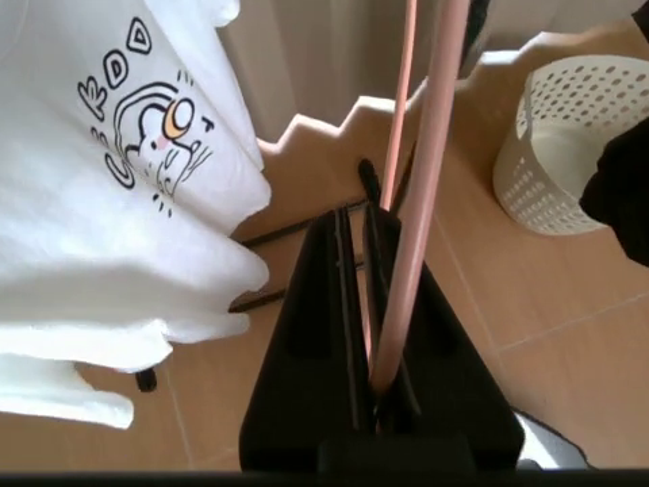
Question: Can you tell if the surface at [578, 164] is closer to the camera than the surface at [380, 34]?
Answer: Nope.

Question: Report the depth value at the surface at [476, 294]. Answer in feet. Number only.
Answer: 4.3

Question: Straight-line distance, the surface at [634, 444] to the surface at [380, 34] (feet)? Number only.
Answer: 4.1

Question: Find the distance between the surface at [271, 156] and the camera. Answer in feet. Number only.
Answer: 4.6

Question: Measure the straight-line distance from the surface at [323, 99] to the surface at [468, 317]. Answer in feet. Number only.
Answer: 2.5

